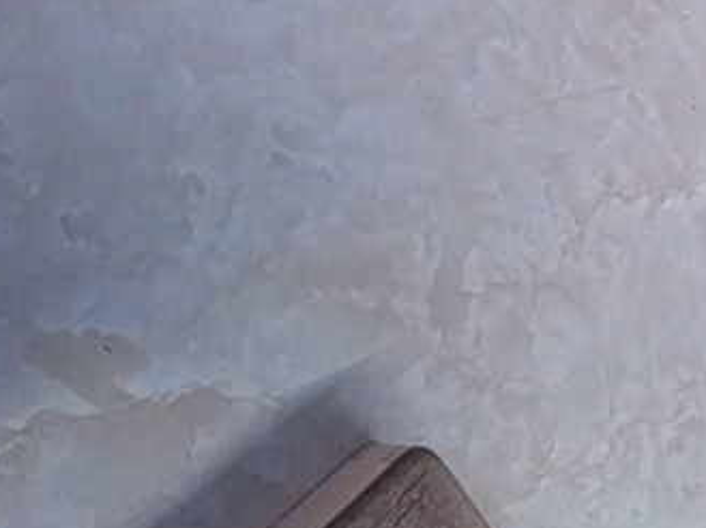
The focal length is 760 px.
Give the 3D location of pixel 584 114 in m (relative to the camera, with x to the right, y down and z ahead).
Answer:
(0.080, -0.050, 0.248)

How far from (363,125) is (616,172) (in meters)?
0.098

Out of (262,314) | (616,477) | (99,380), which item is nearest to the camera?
(99,380)

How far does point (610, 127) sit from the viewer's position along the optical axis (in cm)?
25.4

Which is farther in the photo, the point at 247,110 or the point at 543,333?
the point at 543,333

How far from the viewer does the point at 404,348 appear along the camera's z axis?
199 mm

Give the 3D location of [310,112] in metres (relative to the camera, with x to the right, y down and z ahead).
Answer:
(-0.011, -0.040, 0.199)

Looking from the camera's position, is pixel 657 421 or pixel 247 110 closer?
pixel 247 110

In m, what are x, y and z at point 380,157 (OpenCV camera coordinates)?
(0.008, -0.029, 0.207)

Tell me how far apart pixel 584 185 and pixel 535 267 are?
38 millimetres

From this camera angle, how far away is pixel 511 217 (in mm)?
224

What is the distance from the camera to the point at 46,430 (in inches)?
6.09

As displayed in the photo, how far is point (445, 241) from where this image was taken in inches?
8.32

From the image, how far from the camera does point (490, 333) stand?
0.213 metres

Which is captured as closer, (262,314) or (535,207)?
(262,314)

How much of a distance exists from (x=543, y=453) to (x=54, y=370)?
138mm

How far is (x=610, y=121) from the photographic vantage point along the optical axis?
0.834 feet

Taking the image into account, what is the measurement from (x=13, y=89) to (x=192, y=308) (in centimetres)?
6.8

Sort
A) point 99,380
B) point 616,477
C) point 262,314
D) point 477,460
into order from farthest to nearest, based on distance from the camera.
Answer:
point 616,477 → point 477,460 → point 262,314 → point 99,380

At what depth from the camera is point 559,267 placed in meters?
0.229

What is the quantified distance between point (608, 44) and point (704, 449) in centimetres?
14.9

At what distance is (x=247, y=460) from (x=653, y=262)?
15.7cm

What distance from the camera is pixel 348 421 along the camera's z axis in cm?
18.8
